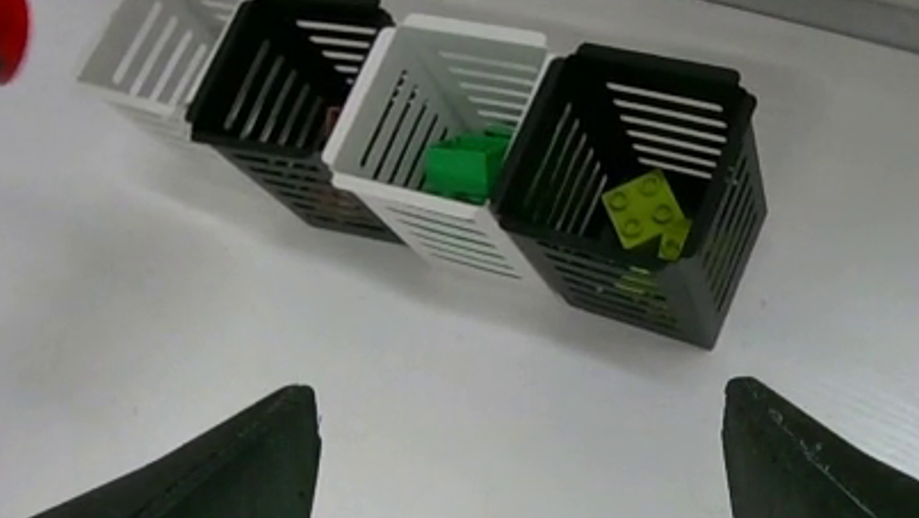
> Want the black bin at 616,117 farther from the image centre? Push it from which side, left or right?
Left.
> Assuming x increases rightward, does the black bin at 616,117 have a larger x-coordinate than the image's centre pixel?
Yes.
